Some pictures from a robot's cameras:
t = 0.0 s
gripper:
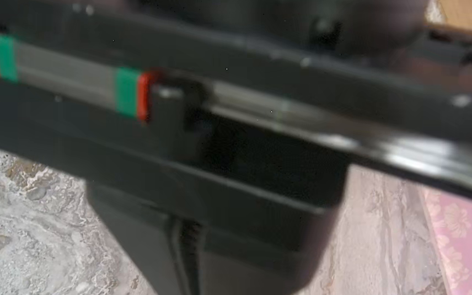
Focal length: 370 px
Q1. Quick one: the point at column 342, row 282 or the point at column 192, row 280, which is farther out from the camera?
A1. point at column 342, row 282

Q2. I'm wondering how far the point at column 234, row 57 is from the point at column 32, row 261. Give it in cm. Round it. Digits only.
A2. 31

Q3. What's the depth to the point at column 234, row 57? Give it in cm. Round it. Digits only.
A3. 5

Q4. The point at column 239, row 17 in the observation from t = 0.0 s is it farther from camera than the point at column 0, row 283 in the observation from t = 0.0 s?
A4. No

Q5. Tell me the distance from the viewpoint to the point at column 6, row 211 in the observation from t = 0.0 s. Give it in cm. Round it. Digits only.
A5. 29

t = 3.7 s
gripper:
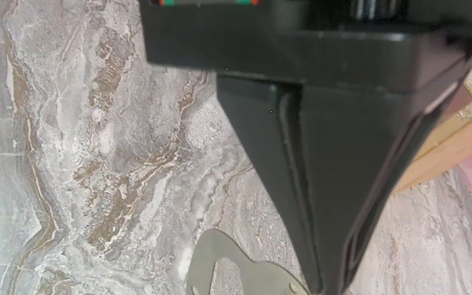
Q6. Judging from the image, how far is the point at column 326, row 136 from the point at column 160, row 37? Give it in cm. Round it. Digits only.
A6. 5

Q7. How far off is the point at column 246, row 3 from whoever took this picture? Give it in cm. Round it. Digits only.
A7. 8

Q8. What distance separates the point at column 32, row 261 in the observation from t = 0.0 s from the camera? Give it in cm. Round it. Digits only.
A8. 29

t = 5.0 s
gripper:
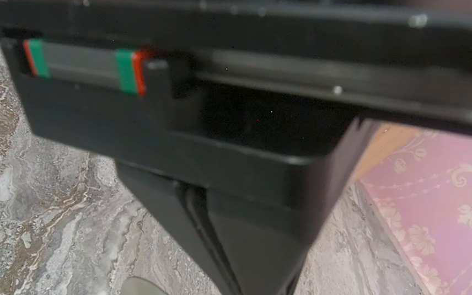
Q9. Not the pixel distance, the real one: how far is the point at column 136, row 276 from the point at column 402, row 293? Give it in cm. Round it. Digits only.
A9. 41

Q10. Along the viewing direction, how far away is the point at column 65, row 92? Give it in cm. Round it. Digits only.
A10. 7

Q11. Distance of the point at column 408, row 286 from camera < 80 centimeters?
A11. Yes

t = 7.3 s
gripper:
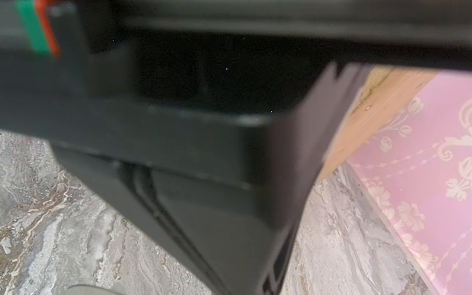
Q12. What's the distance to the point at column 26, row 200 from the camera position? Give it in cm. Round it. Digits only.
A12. 38

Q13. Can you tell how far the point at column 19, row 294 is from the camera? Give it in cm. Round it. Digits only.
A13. 33

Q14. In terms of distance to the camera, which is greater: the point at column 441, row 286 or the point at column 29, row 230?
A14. point at column 441, row 286

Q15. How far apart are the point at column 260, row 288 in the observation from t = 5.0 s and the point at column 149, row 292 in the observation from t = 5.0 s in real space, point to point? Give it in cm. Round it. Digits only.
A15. 33

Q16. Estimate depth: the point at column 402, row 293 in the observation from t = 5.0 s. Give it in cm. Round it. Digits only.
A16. 56

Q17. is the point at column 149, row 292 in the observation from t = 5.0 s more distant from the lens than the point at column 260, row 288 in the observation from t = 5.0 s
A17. Yes

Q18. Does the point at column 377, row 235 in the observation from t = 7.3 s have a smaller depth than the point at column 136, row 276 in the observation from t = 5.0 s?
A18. No

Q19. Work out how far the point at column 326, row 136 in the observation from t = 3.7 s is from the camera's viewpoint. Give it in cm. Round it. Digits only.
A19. 8

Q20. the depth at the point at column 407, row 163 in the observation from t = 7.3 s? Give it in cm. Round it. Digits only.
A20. 62

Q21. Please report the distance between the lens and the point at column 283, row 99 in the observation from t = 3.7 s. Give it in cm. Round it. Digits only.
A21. 8

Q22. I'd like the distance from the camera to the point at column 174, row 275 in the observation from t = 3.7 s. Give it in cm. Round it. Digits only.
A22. 36

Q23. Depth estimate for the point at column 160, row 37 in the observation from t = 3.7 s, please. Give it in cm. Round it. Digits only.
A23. 10

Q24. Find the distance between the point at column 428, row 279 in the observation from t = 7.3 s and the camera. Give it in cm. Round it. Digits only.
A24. 59

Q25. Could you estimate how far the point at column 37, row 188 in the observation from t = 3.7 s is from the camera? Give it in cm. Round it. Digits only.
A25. 36

